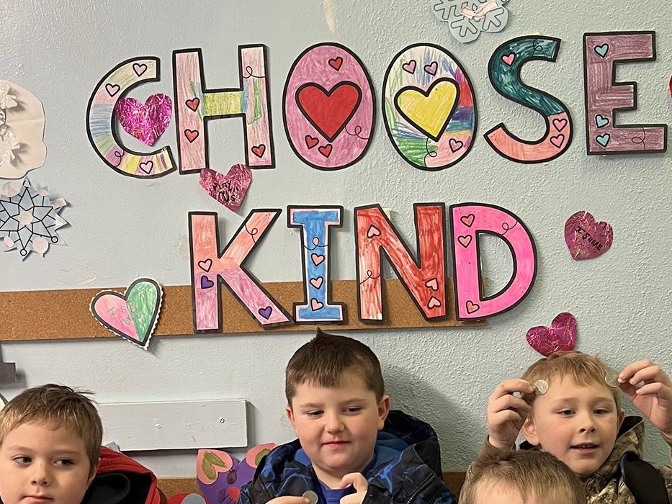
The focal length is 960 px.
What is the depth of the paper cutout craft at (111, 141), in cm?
179.9
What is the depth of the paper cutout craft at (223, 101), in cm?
178.3
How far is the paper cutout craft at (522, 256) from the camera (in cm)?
177.8
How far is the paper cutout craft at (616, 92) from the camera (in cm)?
174.5
